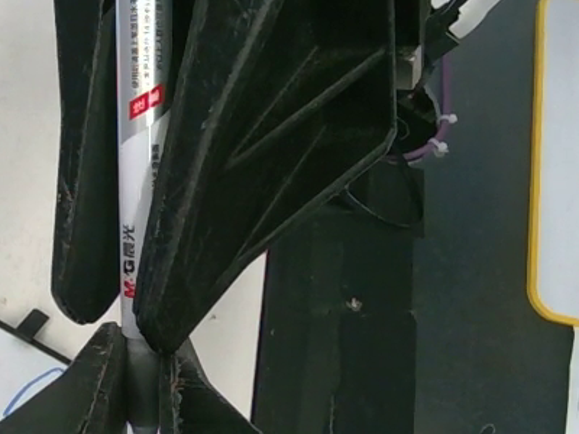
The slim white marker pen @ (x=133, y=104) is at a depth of 11.8 cm.
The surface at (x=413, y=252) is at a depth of 56.1 cm.
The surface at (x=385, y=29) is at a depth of 14.1 cm.
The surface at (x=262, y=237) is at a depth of 13.8 cm.
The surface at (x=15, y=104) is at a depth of 46.5 cm.
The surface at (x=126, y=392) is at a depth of 10.5 cm.
